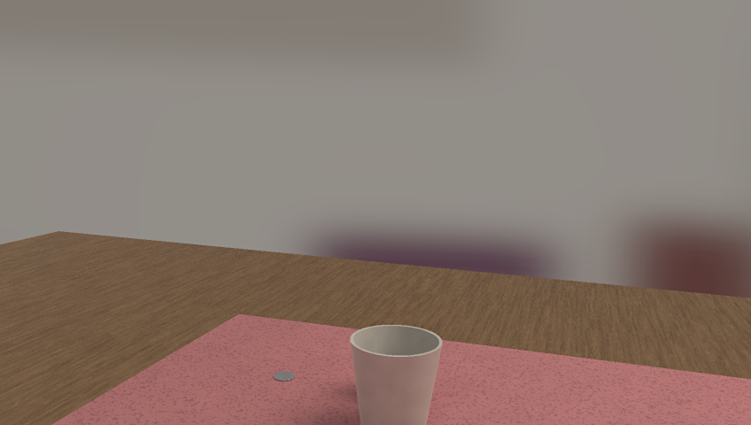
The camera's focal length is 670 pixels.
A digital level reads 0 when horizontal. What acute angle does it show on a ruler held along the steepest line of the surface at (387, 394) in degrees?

82 deg

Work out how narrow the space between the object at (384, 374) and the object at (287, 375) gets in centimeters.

13 cm

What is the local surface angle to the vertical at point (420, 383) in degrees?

8 deg

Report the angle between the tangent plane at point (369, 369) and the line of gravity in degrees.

8 deg

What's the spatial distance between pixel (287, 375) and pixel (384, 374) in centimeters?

21 cm

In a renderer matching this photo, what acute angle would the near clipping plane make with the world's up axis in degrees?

9 deg

